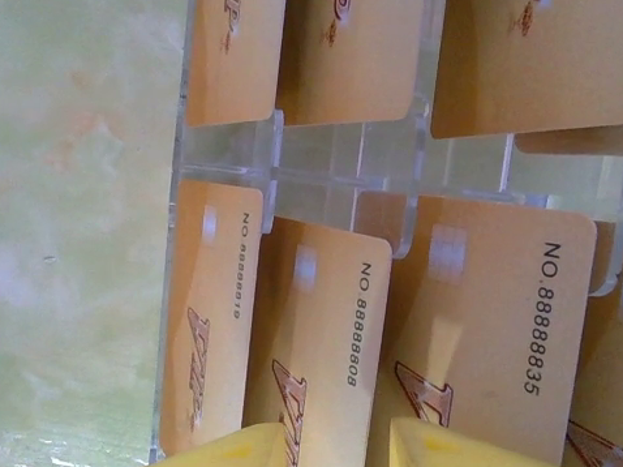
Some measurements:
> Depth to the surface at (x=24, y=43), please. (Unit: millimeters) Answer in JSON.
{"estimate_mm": 153}
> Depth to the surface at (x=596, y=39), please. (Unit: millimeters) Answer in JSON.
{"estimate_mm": 74}
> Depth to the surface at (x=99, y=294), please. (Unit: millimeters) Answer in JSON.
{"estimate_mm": 161}
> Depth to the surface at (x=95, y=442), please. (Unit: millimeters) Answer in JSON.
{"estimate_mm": 166}
